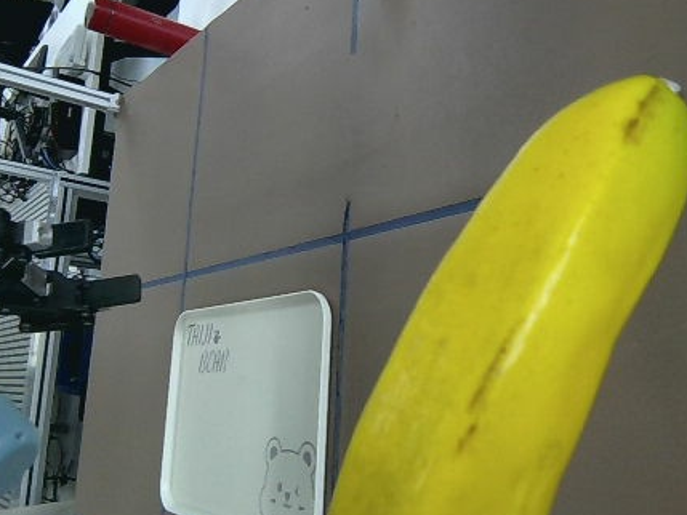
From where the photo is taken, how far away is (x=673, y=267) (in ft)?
1.54

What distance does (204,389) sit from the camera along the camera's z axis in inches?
38.54

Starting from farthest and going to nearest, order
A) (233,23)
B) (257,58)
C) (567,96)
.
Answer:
(233,23) → (257,58) → (567,96)

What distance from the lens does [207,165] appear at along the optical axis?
1.08m

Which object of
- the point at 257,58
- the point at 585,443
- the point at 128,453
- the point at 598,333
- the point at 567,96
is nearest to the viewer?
the point at 598,333

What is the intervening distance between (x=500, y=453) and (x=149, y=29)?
4.447ft

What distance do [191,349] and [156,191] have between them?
13.27 inches

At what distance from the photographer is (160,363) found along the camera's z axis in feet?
3.66

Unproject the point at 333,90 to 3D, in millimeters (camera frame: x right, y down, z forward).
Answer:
(-11, -189, 833)

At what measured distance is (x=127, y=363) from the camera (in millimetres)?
1230

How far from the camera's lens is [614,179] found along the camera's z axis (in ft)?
0.40

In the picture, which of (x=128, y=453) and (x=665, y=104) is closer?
(x=665, y=104)

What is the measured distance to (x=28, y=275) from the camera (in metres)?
0.53

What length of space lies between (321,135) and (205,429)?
40.9 centimetres

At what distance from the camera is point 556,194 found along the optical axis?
4.78 inches

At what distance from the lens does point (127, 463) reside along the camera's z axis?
3.814ft

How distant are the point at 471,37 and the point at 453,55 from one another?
0.02 meters

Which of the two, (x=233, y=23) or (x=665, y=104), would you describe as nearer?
(x=665, y=104)

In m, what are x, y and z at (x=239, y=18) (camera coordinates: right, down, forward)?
(-0.152, -0.350, 1.073)

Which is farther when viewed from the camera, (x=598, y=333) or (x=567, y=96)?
(x=567, y=96)

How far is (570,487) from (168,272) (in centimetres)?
77.5

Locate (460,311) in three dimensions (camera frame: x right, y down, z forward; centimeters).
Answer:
(1.9, 0.9, 12.0)

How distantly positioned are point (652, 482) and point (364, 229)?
0.37 metres
